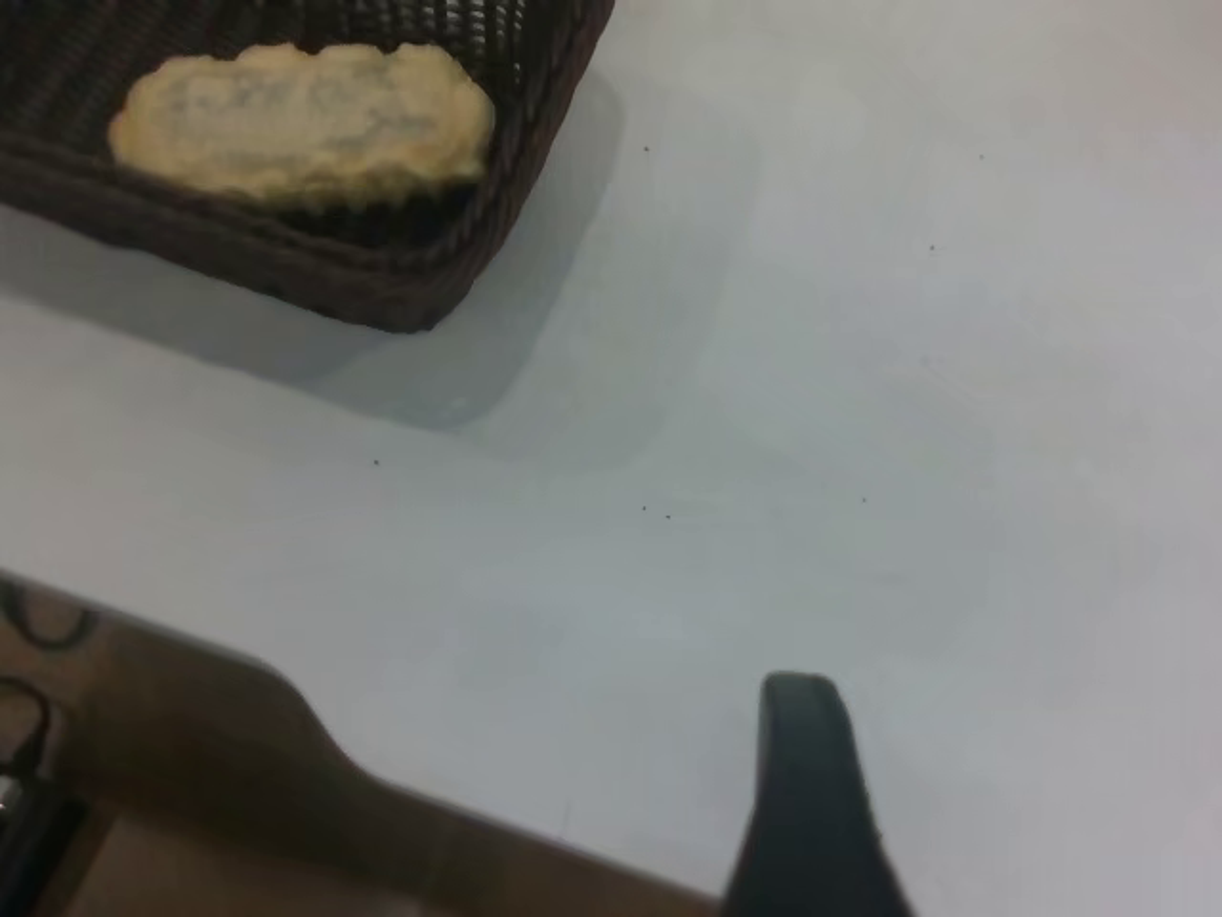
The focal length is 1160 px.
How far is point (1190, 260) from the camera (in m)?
0.523
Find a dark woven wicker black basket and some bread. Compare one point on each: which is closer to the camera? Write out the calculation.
Dark woven wicker black basket: at (392, 268), depth ≈ 38.2 cm
Bread: at (354, 125), depth ≈ 45.9 cm
Comparison: 38.2 < 45.9
Closer to the camera: dark woven wicker black basket
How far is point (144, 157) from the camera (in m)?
0.457
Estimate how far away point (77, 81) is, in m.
0.522
